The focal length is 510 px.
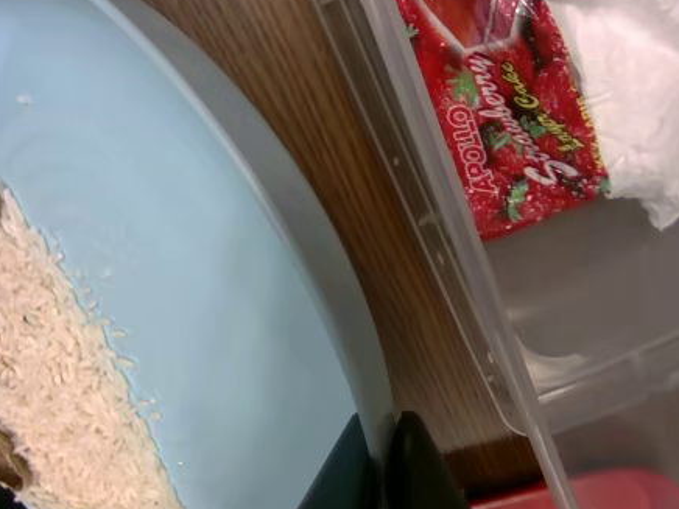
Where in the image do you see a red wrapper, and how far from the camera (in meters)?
(516, 109), 0.162 meters

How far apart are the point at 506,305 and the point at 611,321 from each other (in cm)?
4.9

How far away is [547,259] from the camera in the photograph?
0.651 ft

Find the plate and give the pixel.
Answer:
(187,257)

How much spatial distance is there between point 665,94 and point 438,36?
0.081 metres

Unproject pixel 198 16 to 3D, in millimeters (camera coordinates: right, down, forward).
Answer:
(-46, -79, 173)

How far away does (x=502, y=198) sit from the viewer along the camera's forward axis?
176mm

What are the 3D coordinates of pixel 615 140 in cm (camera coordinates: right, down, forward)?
(9.6, -3.9, 16.6)

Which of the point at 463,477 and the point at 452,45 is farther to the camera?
the point at 463,477

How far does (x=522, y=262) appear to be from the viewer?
0.199 meters

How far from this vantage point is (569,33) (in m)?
0.149

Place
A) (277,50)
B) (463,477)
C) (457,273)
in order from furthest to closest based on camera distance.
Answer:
1. (463,477)
2. (457,273)
3. (277,50)

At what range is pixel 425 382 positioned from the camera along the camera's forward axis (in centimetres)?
22.3

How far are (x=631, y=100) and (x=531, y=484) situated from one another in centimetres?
18.8

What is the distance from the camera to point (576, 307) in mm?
207

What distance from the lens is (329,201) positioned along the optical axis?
0.639 feet

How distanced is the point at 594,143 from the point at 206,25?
0.450 feet

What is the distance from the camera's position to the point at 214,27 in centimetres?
17.4

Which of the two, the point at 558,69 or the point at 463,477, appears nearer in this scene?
the point at 558,69
